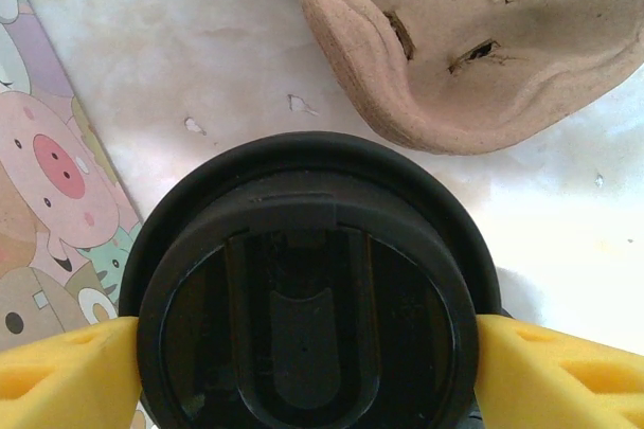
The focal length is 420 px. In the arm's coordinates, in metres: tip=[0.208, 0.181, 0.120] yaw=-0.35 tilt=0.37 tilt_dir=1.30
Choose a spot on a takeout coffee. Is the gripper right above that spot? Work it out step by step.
Takeout coffee: at (305, 281)
Where the gripper would land: (308, 336)
Offset right in the picture ≈ 0.000 m
Offset up in the picture ≈ 0.016 m
Picture right, in the arm's axes = (cos(yaw), sin(yaw)) = (cos(-0.35), sin(-0.35)) = (0.939, -0.343)
Picture up, in the arm's axes = (-sin(yaw), cos(yaw)) = (0.343, 0.939)
Move = offset right × picture right + offset up × picture up = 0.000 × (0.939, -0.343) + 0.016 × (0.343, 0.939) = (0.005, 0.015) m
Target = tip + move = (0.208, 0.181) + (0.005, 0.015) = (0.213, 0.196) m
Distance to move = √(0.005² + 0.015²) = 0.016 m
Lined up (within 0.02 m)? 0.016 < 0.02, so yes
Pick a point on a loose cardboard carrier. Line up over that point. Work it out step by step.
Loose cardboard carrier: at (475, 37)
Where the gripper would land: (308, 336)
Offset right in the picture ≈ 0.063 m
Offset up in the picture ≈ 0.084 m
Picture right, in the arm's axes = (cos(yaw), sin(yaw)) = (cos(-0.35), sin(-0.35)) = (0.939, -0.343)
Picture up, in the arm's axes = (-sin(yaw), cos(yaw)) = (0.343, 0.939)
Move = offset right × picture right + offset up × picture up = 0.063 × (0.939, -0.343) + 0.084 × (0.343, 0.939) = (0.088, 0.057) m
Target = tip + move = (0.208, 0.181) + (0.088, 0.057) = (0.296, 0.238) m
Distance to move = √(0.088² + 0.057²) = 0.105 m
Lined up already (within 0.02 m)? 0.105 ≥ 0.02, so no
